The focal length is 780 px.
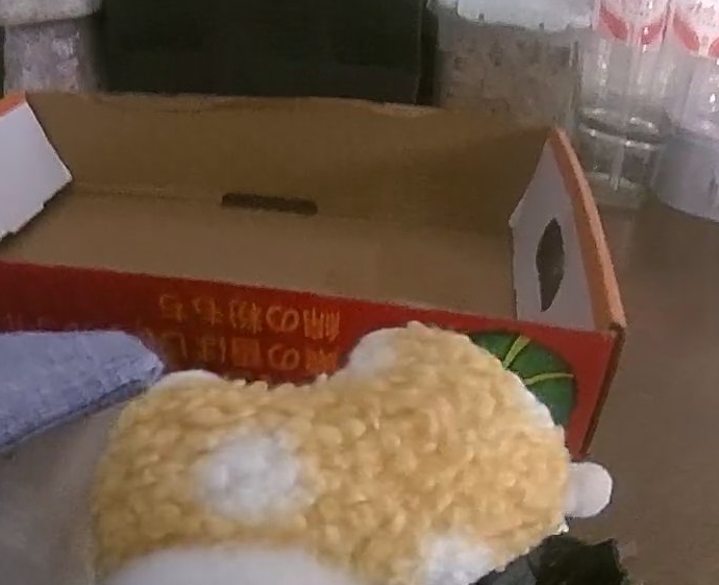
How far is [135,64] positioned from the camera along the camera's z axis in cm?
60.7

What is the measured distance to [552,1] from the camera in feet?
1.937

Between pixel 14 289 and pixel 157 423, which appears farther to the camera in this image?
pixel 14 289

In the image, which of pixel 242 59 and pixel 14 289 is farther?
pixel 242 59

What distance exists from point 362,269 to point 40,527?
0.269 meters

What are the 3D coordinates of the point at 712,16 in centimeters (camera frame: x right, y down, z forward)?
(28.4, -22.8, 54.9)

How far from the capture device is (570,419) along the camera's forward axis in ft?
0.820

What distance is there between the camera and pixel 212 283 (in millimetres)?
242

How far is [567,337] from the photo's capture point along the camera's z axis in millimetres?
236

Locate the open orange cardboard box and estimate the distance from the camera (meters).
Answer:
[212,327], 0.250 meters

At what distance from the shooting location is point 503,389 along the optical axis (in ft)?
0.483

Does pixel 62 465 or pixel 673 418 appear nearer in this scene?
pixel 62 465

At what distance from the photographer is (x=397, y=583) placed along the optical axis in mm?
123

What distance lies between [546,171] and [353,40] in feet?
0.721

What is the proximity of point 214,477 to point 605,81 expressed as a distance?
526 mm

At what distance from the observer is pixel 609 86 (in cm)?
56.3

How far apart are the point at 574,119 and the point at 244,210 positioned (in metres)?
0.260

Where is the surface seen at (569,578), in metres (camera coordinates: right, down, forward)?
(0.065, 0.082, 0.214)
